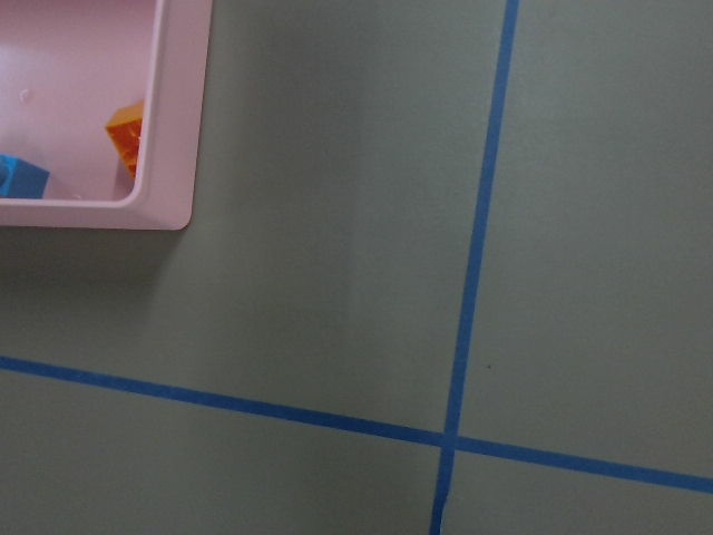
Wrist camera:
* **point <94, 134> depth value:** 16.7in
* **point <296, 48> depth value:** 16.8in
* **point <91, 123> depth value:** 16.8in
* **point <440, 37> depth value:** 16.5in
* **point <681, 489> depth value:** 13.9in
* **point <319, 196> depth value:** 15.9in
